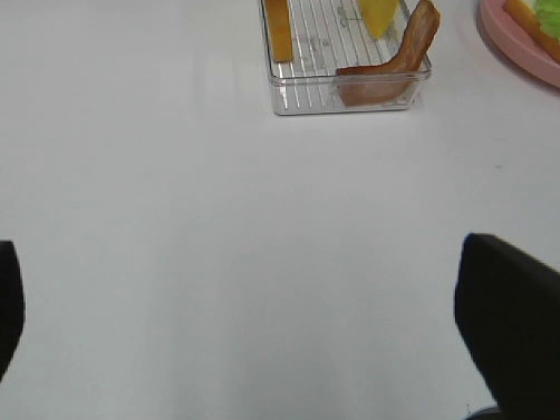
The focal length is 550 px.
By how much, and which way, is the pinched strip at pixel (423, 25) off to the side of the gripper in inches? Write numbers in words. right by six inches
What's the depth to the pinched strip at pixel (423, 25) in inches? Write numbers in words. eighteen inches
